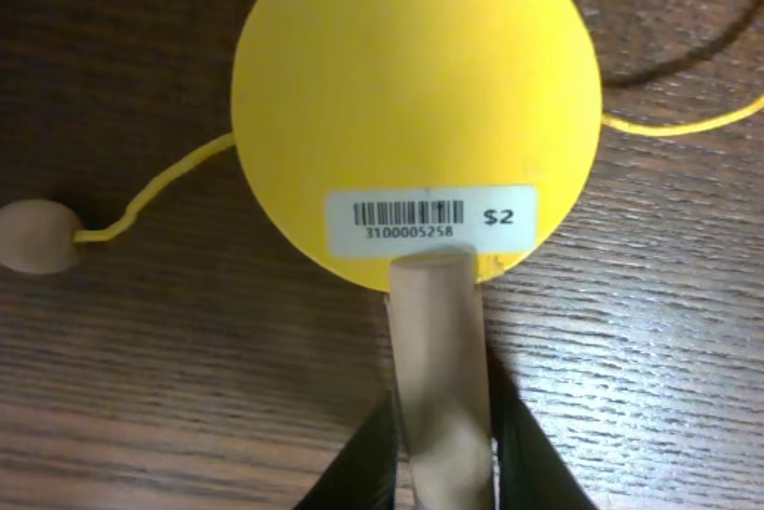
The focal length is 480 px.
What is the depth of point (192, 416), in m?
0.095
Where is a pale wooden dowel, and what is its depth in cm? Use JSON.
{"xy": [436, 330], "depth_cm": 7.3}
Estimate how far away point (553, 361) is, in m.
0.092
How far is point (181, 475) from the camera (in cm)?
10.1
